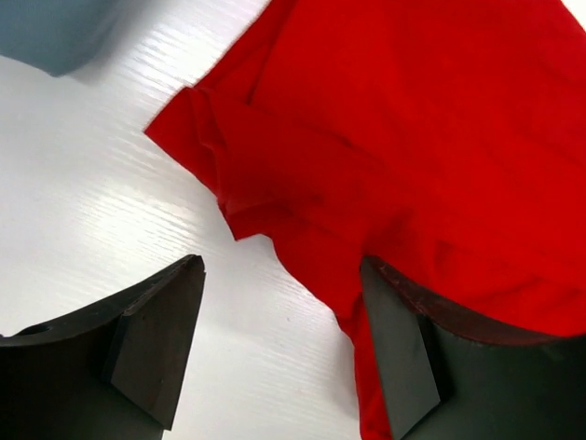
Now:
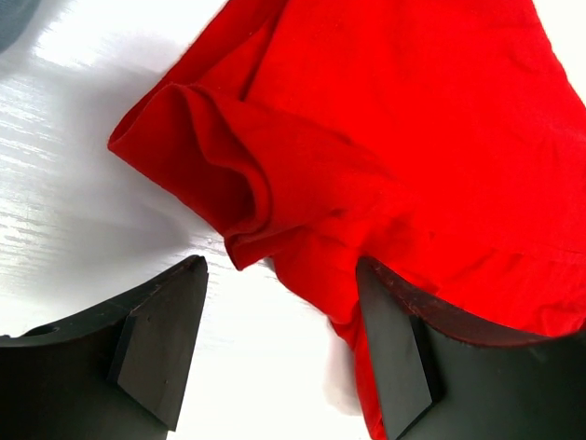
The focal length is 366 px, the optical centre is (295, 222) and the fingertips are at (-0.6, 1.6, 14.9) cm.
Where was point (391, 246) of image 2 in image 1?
[394, 249]
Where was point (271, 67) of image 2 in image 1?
[270, 73]
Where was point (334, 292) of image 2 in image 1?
[337, 286]
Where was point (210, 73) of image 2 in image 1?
[222, 81]
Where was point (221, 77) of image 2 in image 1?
[231, 85]
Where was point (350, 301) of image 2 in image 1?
[351, 296]
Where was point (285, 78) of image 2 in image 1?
[285, 84]
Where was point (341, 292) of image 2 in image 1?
[344, 287]
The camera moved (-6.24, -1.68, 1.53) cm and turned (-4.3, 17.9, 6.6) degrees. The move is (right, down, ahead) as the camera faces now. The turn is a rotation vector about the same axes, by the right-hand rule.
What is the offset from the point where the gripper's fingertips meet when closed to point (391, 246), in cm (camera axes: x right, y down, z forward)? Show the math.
In image 1: (394, 249)
Lens distortion: small
Without the rotation = (394, 249) rotated by (4.3, -17.9, -6.6) degrees = (278, 216)
Shift in x = 278 - 391 = -113 px
Pixels from centre = 278 - 295 = -17 px
Depth = (focal length × move right - pixels from centre × move ahead) / shift = (366 × (-6.24) - (-17) × 1.53) / (-113) = (-2283.84 - (-26.01)) / (-113) = -2257.83 / (-113) = 20.0 cm
Right of the camera = (x - centre x) × depth / focal length = (391 - 295) × 20.0 / 366 = 5.2 cm
Down from the camera = (y - centre y) × depth / focal length = (246 - 222) × 20.0 / 366 = 1.3 cm
Offset = (right, down, depth) - fingertips = (5.2, 1.3, 20.0) - (-0.6, 1.6, 14.9) = (5.8, -0.3, 5.1) cm
Between the fingers? no
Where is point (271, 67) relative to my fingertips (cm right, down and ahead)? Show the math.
In image 1: (270, 73)
Lens distortion: small
Without the rotation = (270, 73) rotated by (4.3, -17.9, -6.6) degrees = (124, 37)
Shift in x = 124 - 271 = -147 px
Pixels from centre = 124 - 295 = -171 px
Depth = (focal length × move right - pixels from centre × move ahead) / shift = (366 × (-6.24) - (-171) × 1.53) / (-147) = (-2283.84 - (-261.63)) / (-147) = -2022.21 / (-147) = 13.8 cm
Right of the camera = (x - centre x) × depth / focal length = (271 - 295) × 13.8 / 366 = -0.9 cm
Down from the camera = (y - centre y) × depth / focal length = (67 - 222) × 13.8 / 366 = -5.8 cm
Offset = (right, down, depth) - fingertips = (-0.9, -5.8, 13.8) - (-0.6, 1.6, 14.9) = (-0.3, -7.4, -1.1) cm
Between the fingers? no
